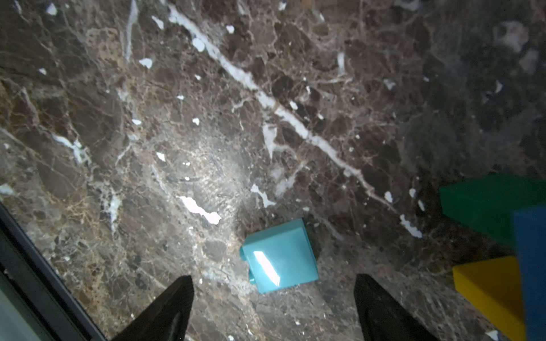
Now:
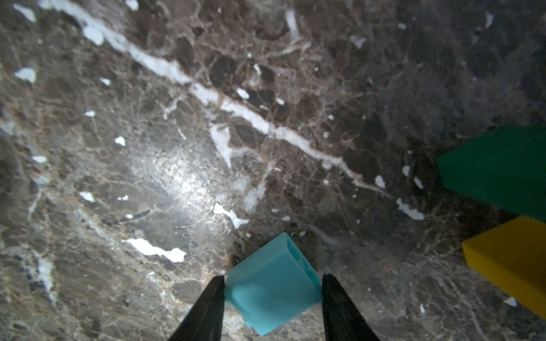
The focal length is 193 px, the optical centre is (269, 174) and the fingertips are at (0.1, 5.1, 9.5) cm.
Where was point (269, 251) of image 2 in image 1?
[284, 228]
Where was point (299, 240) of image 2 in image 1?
[312, 229]
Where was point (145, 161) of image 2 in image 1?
[210, 140]
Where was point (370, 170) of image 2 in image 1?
[382, 186]
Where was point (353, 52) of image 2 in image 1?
[384, 91]
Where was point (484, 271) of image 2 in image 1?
[470, 297]
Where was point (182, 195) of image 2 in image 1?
[230, 171]
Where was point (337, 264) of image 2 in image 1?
[340, 258]
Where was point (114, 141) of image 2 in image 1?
[192, 120]
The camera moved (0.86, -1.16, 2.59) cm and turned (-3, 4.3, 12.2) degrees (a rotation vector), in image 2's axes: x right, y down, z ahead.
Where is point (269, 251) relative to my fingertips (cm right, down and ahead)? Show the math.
In image 1: (284, 228)
Lens distortion: small
With the camera's turn undone = (284, 228) rotated by (3, -4.3, -12.2) degrees = (279, 214)
Parallax in y = 214 - 251 = -37 px
Pixels from centre = 214 - 174 = 40 px
Depth = (focal length * move down - pixels from centre * move ahead) / parallax = (193 * (-1.16) - 40 * 2.59) / (-37) = (-223.88 - 103.6) / (-37) = -327.48 / (-37) = 8.9 cm
Right of the camera: about 0.0 cm
Down from the camera: about 3.3 cm
From the fingertips = (right, down, depth) - fingertips = (0.0, 3.3, 8.9) - (0.1, 5.1, 9.5) = (-0.1, -1.8, -0.6) cm
Between the fingers? no
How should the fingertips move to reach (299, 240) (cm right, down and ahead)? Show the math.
In image 1: (312, 229)
Lens distortion: small
With the camera's turn undone = (312, 229) rotated by (3, -4.3, -12.2) degrees = (306, 209)
Parallax in y = 209 - 240 = -31 px
Pixels from centre = 209 - 174 = 35 px
Depth = (focal length * move down - pixels from centre * move ahead) / parallax = (193 * (-1.16) - 35 * 2.59) / (-31) = (-223.88 - 90.65) / (-31) = -314.53 / (-31) = 10.1 cm
Right of the camera: about 1.6 cm
Down from the camera: about 3.3 cm
From the fingertips = (right, down, depth) - fingertips = (1.6, 3.3, 10.1) - (0.1, 5.1, 9.5) = (1.5, -1.8, 0.6) cm
Between the fingers? maybe
